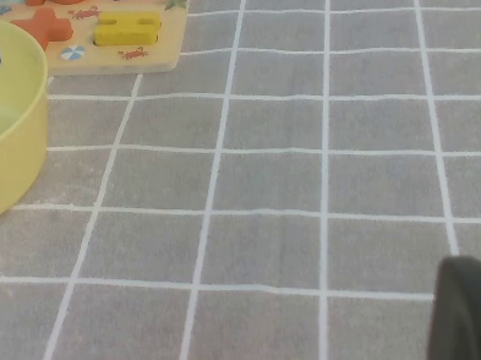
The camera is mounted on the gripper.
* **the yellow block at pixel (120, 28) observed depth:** 397 mm.
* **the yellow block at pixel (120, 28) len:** 35 mm.
